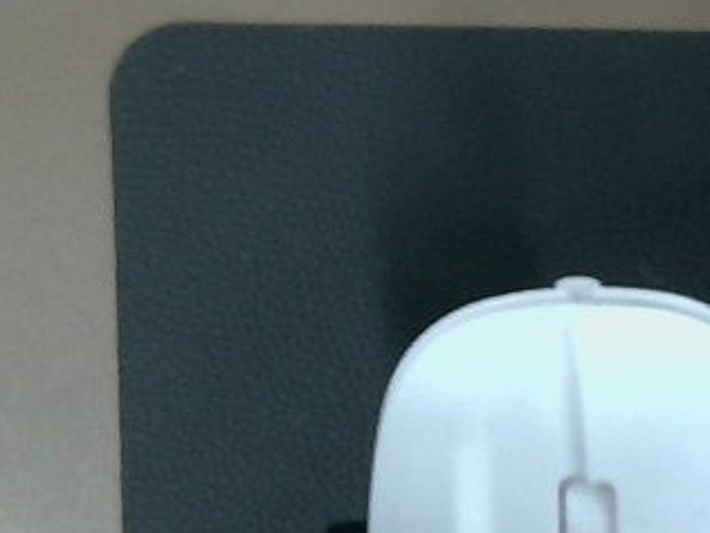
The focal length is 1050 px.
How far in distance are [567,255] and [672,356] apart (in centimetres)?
3.8

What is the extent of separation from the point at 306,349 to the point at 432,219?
1.16 inches

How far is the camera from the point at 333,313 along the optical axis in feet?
0.56

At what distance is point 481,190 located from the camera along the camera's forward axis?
166mm

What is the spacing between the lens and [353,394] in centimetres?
17.3

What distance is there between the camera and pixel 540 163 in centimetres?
16.4

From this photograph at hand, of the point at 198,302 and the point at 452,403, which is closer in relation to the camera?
the point at 452,403

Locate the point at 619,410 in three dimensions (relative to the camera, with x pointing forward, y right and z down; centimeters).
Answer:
(13.2, 3.4, 1.9)

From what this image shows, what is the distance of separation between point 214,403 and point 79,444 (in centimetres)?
2.3

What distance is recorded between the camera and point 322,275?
0.17 meters

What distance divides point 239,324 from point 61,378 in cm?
3.0

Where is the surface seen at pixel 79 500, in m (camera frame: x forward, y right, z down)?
(0.181, -0.044, 0.038)

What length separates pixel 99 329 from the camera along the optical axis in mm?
176

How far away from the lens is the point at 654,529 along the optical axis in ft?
0.43

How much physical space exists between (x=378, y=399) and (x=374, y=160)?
39 millimetres

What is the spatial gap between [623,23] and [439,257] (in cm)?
4.8

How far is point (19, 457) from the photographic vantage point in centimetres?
18.1

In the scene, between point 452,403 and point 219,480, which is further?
point 219,480

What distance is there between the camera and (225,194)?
170 millimetres

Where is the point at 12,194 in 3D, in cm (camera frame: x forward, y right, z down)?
(17.4, -5.4, -1.2)
